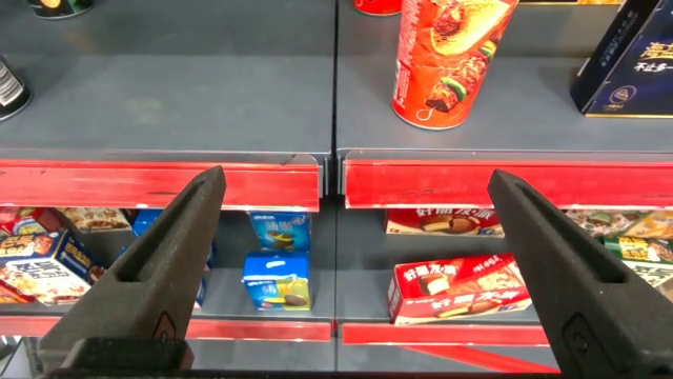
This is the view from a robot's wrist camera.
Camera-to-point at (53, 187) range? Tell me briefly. 0.277 m from the camera.
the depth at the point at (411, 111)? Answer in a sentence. I'd say 0.273 m.
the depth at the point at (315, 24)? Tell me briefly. 0.383 m from the camera.
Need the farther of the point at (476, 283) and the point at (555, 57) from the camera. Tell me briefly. Looks like the point at (476, 283).
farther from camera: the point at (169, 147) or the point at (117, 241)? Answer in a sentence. The point at (117, 241) is farther.
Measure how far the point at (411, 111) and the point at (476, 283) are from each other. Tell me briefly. Approximately 0.342 m.
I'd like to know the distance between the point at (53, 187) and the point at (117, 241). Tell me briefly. Straight line: 0.432 m.
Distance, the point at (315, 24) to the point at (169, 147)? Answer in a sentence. It's about 0.216 m.
